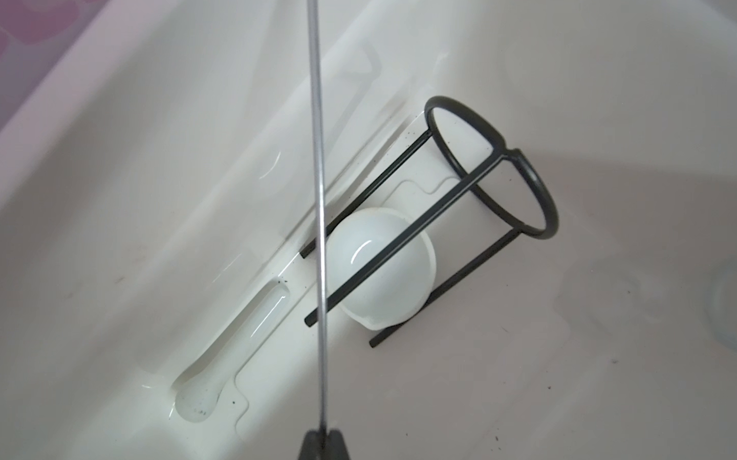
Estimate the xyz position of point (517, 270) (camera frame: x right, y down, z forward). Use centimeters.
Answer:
(9.2, 2.5, 23.3)

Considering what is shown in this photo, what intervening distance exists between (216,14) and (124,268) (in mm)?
73

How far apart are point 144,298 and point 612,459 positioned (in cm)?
27.2

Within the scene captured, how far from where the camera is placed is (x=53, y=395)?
0.105 metres

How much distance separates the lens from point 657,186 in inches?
7.13

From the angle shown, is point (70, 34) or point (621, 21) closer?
point (621, 21)

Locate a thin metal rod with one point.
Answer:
(318,160)

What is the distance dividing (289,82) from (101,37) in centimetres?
5.4

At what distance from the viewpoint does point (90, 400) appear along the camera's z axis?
5.07 inches

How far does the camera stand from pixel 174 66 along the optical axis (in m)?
0.072

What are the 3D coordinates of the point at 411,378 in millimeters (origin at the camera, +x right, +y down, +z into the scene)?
(26, 90, 221)

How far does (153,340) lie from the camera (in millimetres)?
143

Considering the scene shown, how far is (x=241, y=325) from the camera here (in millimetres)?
213

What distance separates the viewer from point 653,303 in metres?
0.233

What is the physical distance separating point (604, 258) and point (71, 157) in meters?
0.269

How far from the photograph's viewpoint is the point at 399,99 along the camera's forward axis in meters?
0.209

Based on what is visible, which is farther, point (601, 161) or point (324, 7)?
point (601, 161)

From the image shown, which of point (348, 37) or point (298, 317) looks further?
point (298, 317)
